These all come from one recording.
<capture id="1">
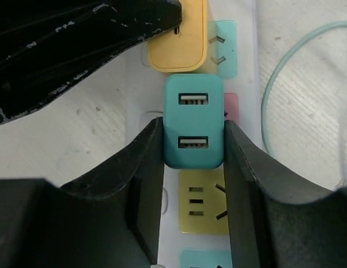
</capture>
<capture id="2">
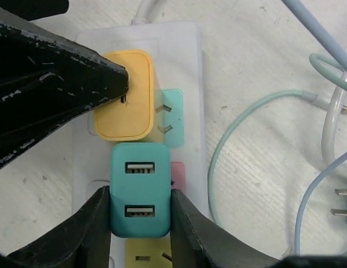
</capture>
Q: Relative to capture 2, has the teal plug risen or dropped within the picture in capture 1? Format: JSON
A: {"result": "risen"}
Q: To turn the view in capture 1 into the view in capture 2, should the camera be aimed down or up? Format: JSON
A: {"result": "up"}
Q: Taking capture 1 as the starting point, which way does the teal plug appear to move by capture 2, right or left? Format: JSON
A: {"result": "left"}
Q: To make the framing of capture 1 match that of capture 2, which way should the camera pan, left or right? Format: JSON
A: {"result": "right"}
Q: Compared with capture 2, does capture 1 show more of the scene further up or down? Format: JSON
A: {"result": "down"}
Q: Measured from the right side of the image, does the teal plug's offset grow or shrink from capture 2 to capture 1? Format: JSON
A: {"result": "shrink"}
